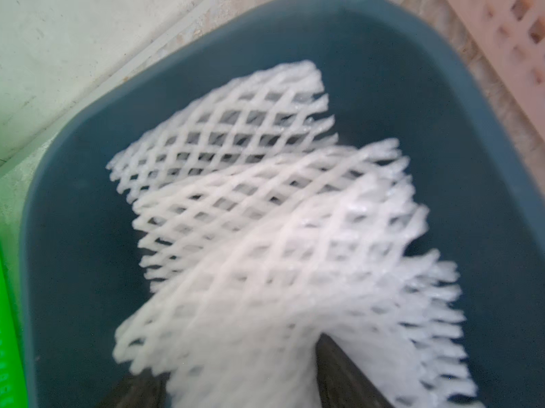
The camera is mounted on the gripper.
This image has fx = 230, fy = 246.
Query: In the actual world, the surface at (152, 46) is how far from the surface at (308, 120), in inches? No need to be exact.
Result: 6 inches
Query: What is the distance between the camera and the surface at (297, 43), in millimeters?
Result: 80 millimeters
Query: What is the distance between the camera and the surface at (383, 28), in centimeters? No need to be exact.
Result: 7 centimeters
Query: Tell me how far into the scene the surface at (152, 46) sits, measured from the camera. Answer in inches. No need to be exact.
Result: 7 inches
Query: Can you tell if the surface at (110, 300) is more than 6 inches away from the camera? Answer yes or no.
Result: No
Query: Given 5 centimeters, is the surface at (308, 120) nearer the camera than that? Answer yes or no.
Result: No
